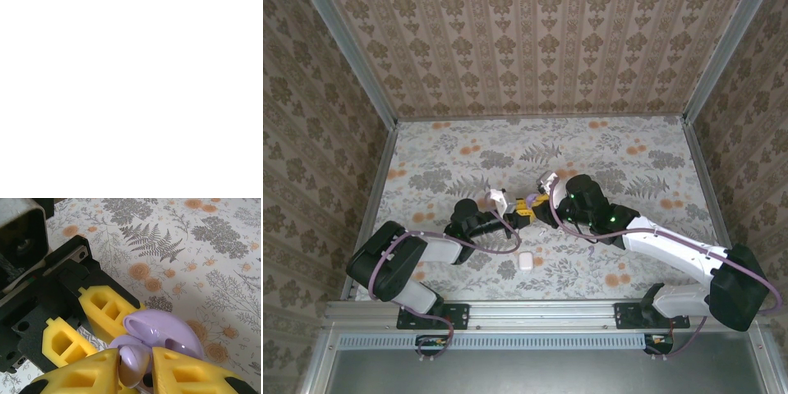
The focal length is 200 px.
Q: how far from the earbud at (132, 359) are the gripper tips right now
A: My estimate: 13 mm.
